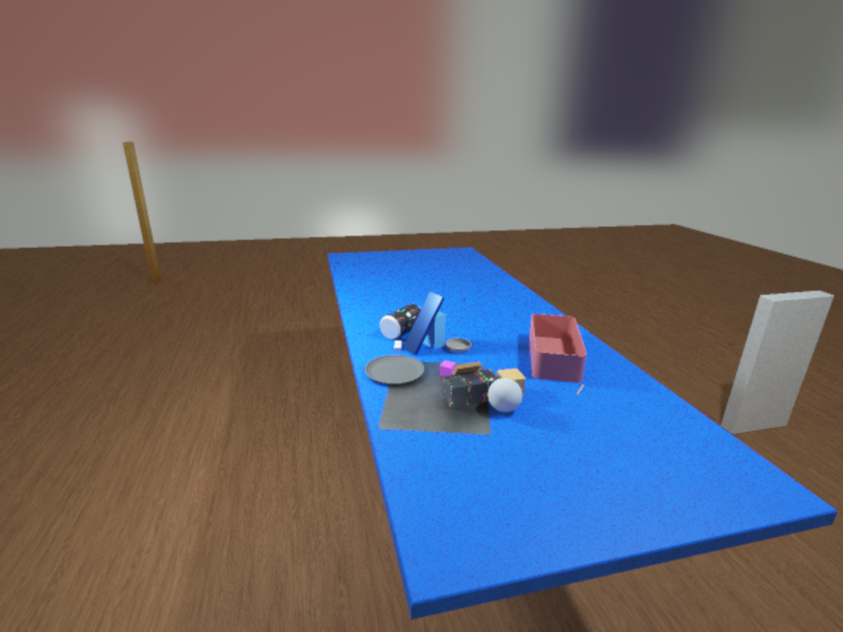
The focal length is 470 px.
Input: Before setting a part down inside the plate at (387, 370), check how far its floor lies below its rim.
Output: About 0.3 inches.
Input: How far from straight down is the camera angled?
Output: About 68°.
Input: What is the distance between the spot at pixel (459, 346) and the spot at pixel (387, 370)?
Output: About 8.5 inches.
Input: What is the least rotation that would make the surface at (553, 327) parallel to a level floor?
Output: About 90°.
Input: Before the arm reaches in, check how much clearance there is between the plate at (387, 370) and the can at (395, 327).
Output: About 3.6 inches.
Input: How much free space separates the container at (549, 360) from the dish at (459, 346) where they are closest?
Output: About 5.9 inches.
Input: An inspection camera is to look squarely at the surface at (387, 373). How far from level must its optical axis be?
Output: About 90°.
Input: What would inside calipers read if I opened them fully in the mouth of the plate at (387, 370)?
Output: About 5.2 inches.
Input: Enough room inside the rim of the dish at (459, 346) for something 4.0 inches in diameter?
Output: Nope.
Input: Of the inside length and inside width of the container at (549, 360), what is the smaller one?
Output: About 4.2 inches.
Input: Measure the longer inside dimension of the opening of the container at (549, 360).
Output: About 9.2 inches.
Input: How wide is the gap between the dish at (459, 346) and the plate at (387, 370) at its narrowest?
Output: About 3.9 inches.
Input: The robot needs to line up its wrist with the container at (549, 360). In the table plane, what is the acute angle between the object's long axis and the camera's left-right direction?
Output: About 80°.
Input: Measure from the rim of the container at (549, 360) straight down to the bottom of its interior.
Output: About 2.6 inches.
